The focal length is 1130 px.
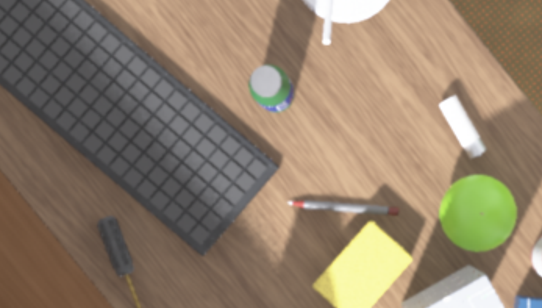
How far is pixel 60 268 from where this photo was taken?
81.09 inches

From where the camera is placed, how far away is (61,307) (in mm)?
1897

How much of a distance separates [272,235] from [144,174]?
0.507 ft

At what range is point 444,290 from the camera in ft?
3.74

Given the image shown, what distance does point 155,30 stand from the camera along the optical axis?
1.29m

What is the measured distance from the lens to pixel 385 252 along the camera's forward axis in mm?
1214

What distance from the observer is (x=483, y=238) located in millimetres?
1178

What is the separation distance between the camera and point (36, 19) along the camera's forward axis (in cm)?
127.9

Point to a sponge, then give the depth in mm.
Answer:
[363,272], 1215 mm

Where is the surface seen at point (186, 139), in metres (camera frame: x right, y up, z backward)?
(-0.091, 0.015, -1.260)

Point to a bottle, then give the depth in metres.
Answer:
[272,88], 1.141 metres

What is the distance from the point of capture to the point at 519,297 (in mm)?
1206

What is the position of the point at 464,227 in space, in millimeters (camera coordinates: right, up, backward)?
(204, -77, -1178)
